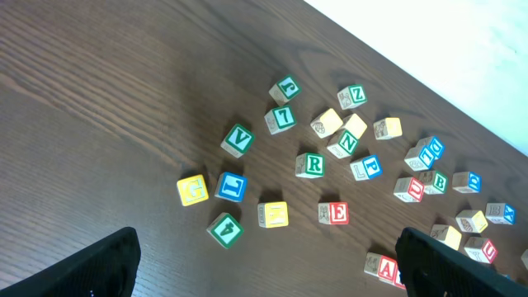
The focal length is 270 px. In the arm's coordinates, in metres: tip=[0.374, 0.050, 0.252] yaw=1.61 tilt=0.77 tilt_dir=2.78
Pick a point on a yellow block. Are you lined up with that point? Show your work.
Yellow block: pixel (355, 124)
Where the gripper would land, going straight down: (189, 221)
Offset right in the picture ≈ 0.228 m
Offset up in the picture ≈ 0.144 m
Picture right, in the arm's axes = (cos(yaw), sin(yaw)) = (cos(1.61), sin(1.61)) = (-0.039, 0.999)
Picture up, in the arm's axes = (-sin(yaw), cos(yaw)) = (-0.999, -0.039)
Move = offset right × picture right + offset up × picture up = 0.228 × (-0.039, 0.999) + 0.144 × (-0.999, -0.039) = (-0.153, 0.222) m
Target = tip + move = (0.374, 0.050) + (-0.153, 0.222) = (0.221, 0.272) m
Distance to move = √((-0.153)² + 0.222²) = 0.270 m
Lined up (within 0.02 m)? 0.270 ≥ 0.02, so no
